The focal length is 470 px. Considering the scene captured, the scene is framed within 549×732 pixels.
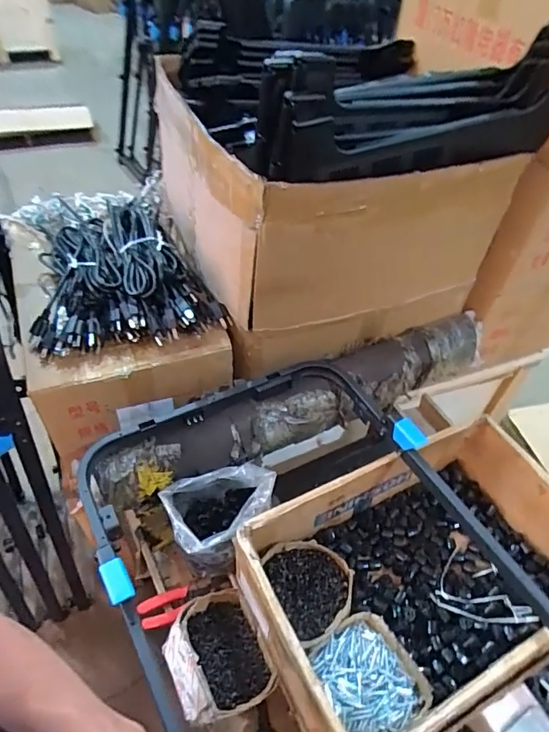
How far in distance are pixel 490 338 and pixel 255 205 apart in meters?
0.735

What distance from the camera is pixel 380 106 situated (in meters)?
0.691

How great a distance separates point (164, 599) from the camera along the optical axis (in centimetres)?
78.0

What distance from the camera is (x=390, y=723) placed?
59.3 centimetres

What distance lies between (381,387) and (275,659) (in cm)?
50.3

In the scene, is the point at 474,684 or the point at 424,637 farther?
the point at 424,637

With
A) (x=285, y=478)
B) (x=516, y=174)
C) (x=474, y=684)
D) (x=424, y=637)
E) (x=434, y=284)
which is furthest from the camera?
(x=285, y=478)

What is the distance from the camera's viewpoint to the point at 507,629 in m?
0.709

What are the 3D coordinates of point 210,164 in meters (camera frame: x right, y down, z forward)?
(-0.099, -0.313, 0.794)

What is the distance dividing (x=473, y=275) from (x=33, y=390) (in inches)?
33.24

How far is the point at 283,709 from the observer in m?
0.688

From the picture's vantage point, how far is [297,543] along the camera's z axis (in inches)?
30.51

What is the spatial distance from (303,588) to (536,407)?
59.43 inches

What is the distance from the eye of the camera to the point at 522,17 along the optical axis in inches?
33.33

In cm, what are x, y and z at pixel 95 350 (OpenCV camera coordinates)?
(-30.2, -2.0, 82.7)

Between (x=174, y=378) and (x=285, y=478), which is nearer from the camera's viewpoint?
(x=174, y=378)

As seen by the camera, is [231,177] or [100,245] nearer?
[231,177]

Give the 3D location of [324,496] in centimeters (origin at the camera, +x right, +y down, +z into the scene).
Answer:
(8.3, 21.6, 74.8)

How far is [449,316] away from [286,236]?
1.552ft

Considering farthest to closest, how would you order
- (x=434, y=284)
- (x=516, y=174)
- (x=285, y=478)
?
1. (x=285, y=478)
2. (x=434, y=284)
3. (x=516, y=174)

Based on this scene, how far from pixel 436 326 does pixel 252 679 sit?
2.501 feet

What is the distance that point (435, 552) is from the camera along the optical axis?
0.839m

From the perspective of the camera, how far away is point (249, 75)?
0.941 metres
